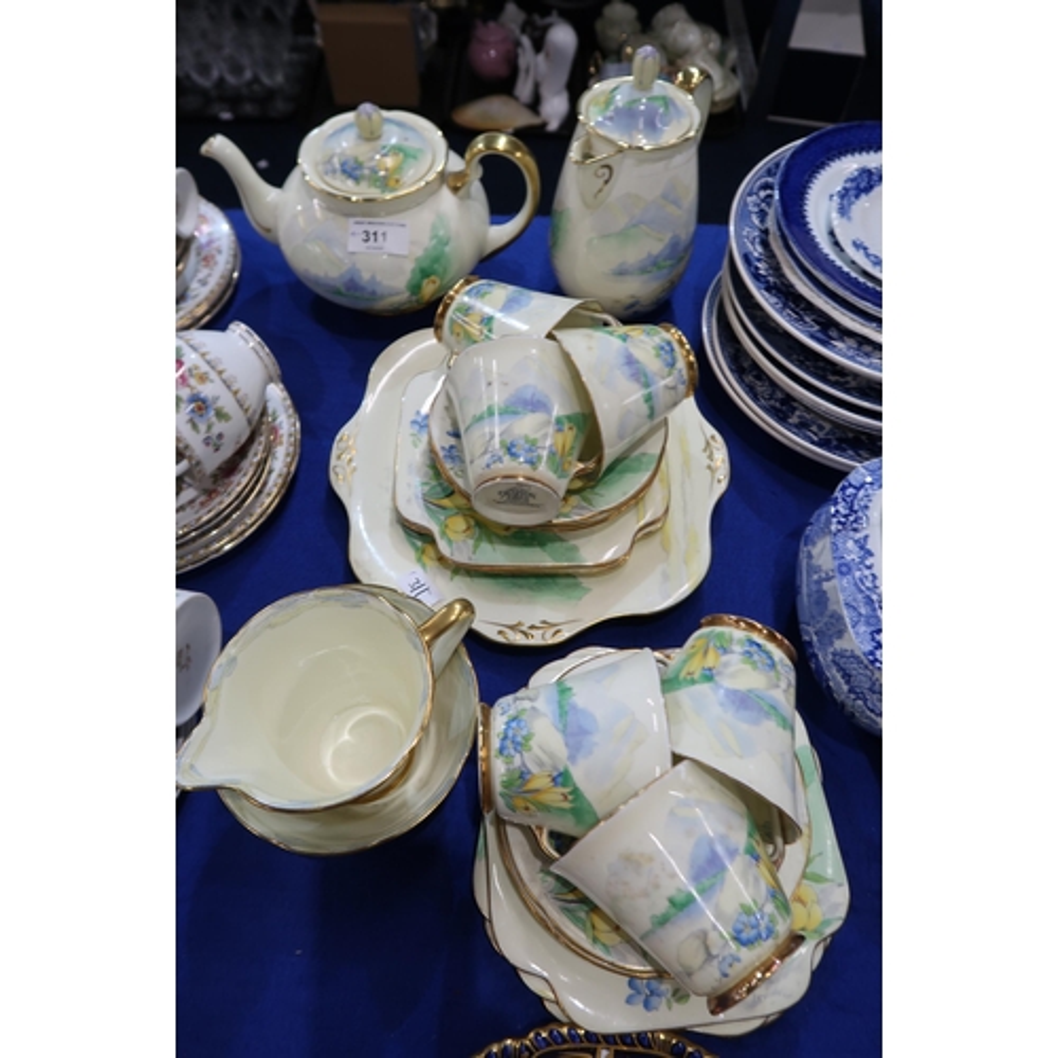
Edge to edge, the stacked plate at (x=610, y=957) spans 0.182 meters.
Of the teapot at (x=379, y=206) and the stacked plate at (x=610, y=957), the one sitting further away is the teapot.
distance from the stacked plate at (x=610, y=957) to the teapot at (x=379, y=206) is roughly 0.479 meters
